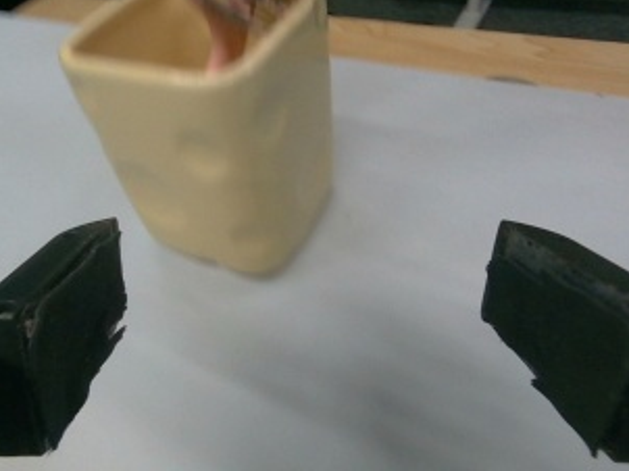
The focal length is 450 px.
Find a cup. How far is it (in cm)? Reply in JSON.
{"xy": [219, 149], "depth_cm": 15.3}
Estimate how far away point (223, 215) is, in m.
0.178
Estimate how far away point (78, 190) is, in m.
0.282
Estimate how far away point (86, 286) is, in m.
0.078
